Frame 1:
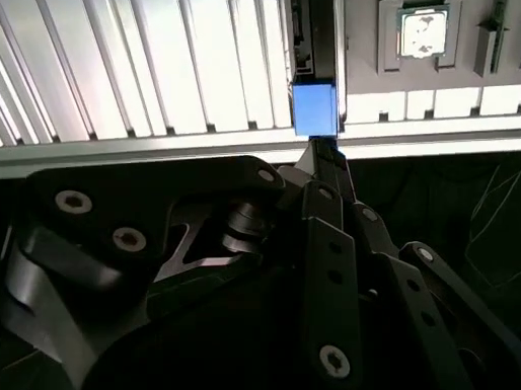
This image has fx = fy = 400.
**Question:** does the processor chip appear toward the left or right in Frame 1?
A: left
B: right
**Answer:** B

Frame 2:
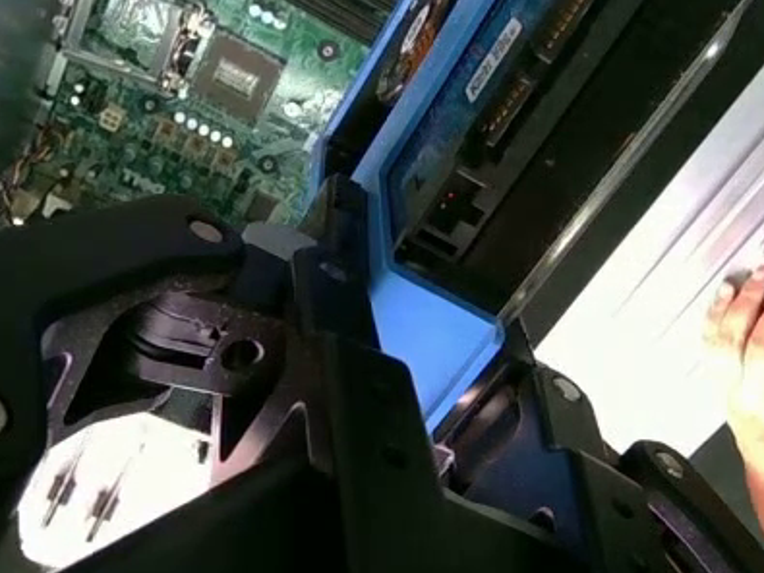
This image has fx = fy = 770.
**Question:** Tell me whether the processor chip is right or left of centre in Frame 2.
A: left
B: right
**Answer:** A

